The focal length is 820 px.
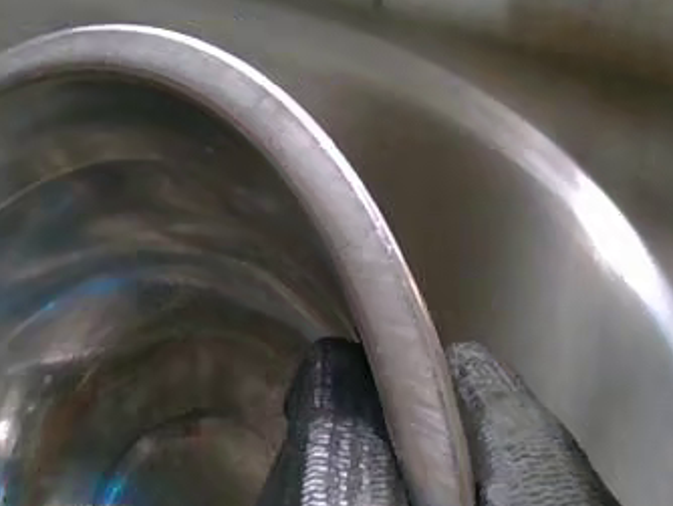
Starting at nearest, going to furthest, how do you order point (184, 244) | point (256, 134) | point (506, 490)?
point (506, 490), point (256, 134), point (184, 244)

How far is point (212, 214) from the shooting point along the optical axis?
5.01 inches

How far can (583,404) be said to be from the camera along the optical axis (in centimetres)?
25.6

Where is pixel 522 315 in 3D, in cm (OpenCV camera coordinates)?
(6.6, 2.2, 28.9)

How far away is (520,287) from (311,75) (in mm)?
121

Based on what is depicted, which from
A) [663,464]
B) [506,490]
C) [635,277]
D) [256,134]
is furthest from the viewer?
[635,277]

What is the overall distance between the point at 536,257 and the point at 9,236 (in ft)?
0.63

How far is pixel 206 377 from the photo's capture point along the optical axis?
0.14 metres

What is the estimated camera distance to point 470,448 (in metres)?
0.07

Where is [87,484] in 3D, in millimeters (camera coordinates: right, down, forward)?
(-47, 44, 152)

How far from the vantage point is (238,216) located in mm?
122

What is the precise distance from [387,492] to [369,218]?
1.03 inches

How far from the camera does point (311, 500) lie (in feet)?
0.21

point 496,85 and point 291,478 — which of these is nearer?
point 291,478

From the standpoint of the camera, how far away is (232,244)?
0.13 m

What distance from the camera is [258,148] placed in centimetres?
8.7

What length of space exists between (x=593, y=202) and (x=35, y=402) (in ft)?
0.71

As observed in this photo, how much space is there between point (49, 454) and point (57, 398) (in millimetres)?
11

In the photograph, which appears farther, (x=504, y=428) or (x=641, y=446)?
(x=641, y=446)

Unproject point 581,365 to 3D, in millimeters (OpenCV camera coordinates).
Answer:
(79, 36, 261)

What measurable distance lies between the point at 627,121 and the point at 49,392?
0.929ft

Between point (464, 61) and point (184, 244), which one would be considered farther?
point (464, 61)

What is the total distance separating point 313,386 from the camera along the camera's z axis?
78mm
